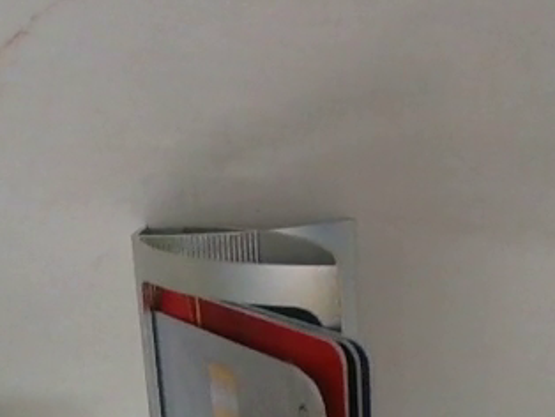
What's the depth of the surface at (x=529, y=327) in this frame in millimeters?
137 mm

Estimate the true distance between the surface at (x=455, y=234) and the surface at (x=532, y=357). Measure in millimeters.
30 mm

How far is the surface at (x=89, y=384) away from the surface at (x=529, y=327) in millimeters?
94 mm

Measure how far the surface at (x=182, y=271) and the surface at (x=532, y=363) are from each other. Measure in millimeters.
74 mm

depth from camera for the surface at (x=455, y=234)
Measure in millimeters.
136 mm

